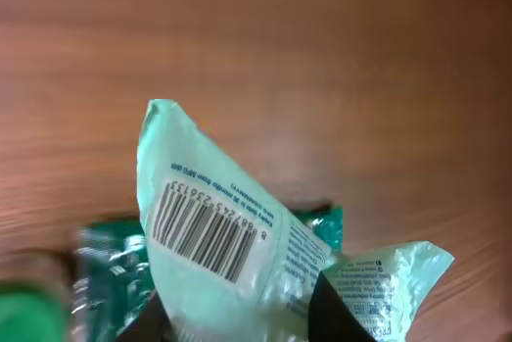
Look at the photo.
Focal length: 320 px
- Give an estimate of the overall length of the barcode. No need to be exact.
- 22 millimetres.
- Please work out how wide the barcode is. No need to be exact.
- Probably around 14 millimetres.
